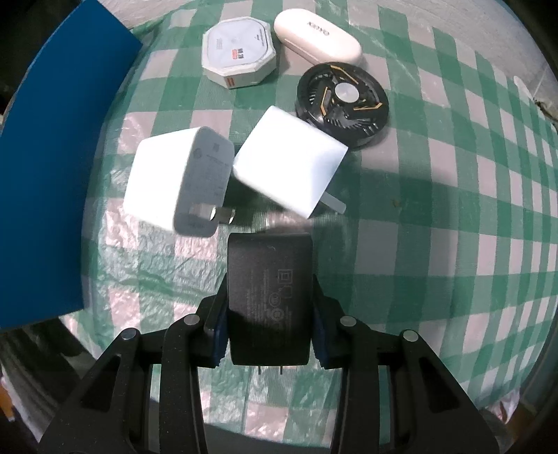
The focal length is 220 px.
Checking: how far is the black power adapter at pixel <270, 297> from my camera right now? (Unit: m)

0.089 meters

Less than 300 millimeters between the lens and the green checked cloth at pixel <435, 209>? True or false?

true

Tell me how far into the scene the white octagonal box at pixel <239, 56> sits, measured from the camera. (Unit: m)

0.114 meters

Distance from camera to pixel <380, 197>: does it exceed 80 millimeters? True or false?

true

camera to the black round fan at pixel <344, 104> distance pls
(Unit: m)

0.105 meters

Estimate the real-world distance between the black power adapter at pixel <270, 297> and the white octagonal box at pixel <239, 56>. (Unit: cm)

15.2 centimeters

